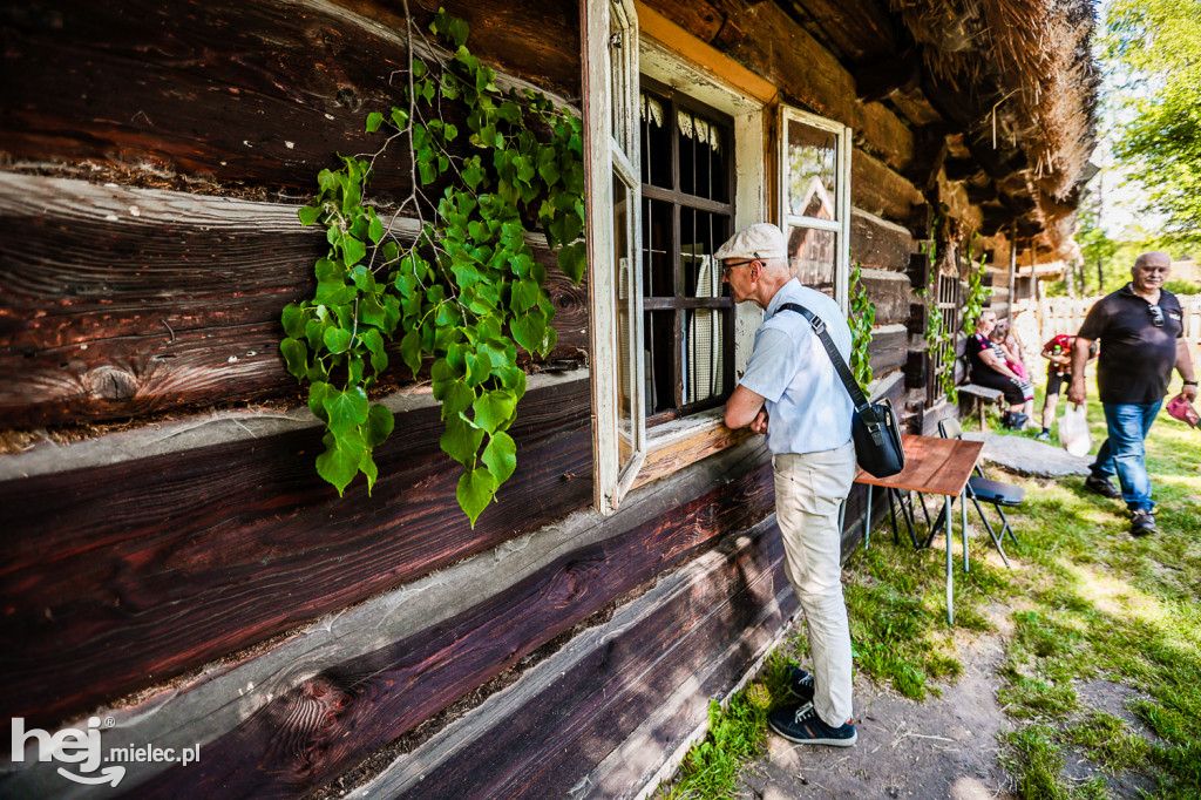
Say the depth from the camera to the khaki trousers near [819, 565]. 214 cm.
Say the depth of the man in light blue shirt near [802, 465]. 212 cm.
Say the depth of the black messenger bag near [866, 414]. 213 cm.
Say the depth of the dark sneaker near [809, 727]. 225 cm.
